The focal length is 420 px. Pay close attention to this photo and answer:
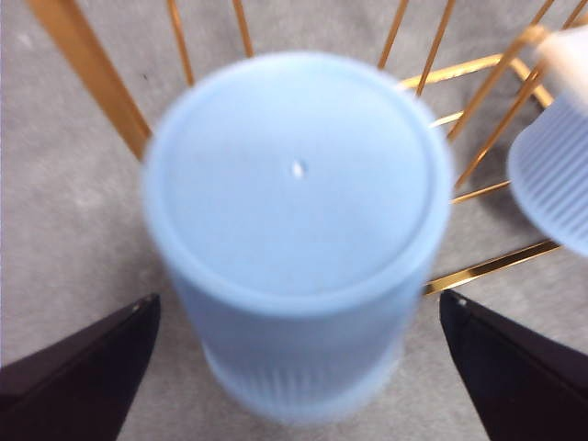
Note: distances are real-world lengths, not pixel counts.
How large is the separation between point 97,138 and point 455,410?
25.7 centimetres

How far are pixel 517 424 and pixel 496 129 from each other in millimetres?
211

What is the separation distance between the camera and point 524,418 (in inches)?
3.67

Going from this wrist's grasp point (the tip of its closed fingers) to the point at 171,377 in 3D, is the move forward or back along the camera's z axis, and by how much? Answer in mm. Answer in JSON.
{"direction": "forward", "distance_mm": 78}

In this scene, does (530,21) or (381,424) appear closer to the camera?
(381,424)

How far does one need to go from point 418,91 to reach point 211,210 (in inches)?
9.24

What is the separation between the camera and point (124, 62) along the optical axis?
0.289 m

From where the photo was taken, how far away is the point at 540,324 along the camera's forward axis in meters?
0.221

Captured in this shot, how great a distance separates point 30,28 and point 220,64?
144mm

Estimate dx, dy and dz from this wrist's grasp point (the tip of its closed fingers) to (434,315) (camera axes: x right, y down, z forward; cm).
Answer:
(7.1, 2.3, 9.0)

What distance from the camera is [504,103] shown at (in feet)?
0.907

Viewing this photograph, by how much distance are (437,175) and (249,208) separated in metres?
0.038

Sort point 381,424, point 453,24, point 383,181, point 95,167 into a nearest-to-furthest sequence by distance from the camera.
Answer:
point 383,181 < point 381,424 < point 95,167 < point 453,24

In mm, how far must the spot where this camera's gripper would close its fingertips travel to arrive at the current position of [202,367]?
105

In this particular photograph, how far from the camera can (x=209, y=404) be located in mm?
205

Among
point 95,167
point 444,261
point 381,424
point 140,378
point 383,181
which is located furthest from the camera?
point 95,167

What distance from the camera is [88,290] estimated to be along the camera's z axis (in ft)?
0.746

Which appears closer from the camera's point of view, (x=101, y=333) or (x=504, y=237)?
(x=101, y=333)

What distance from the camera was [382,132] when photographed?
0.287 ft

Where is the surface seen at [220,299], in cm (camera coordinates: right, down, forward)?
(-1.5, 1.4, 7.6)

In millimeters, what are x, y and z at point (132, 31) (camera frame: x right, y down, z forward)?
(-120, -136, 301)

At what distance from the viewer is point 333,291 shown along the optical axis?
0.075 metres

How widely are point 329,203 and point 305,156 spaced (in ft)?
0.037

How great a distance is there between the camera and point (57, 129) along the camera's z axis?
0.268m

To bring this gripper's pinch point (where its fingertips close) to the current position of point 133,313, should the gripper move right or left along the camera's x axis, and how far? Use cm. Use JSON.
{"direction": "left", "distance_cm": 4.5}

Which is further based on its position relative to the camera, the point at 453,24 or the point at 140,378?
the point at 453,24

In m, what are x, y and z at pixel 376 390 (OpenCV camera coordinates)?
(0.037, 0.084, 0.208)
